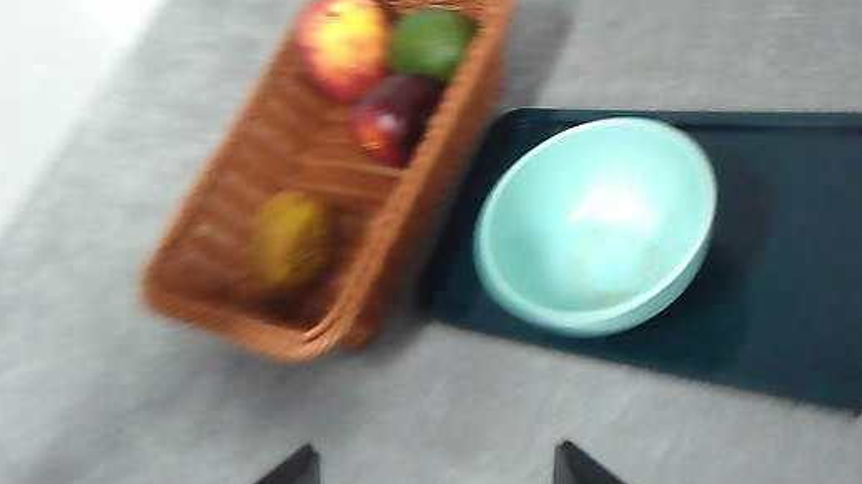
Input: If the arm must approach the golden oval fruit from the side without crossing over the green fruit at (428, 42) in the image, should it come from the left or right? Answer in JSON.
Output: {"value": "left"}
Input: Approaching the golden oval fruit to sweep it over to the green fruit at (428, 42): come at it from the right or left, in camera terms? Answer in JSON.
Output: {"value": "left"}
